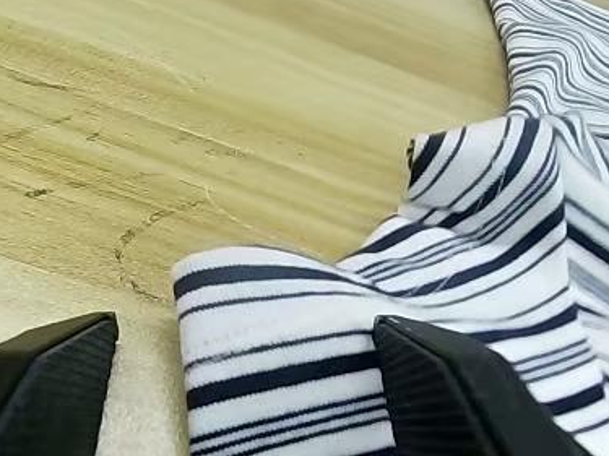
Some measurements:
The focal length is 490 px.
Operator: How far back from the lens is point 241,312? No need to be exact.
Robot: 4 inches
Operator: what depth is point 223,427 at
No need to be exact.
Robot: 3 inches
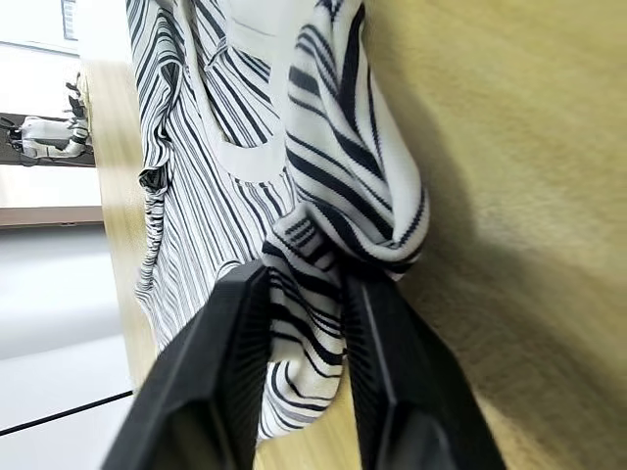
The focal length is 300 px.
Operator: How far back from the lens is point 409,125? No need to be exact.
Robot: 3 inches
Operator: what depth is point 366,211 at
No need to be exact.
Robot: 3 inches
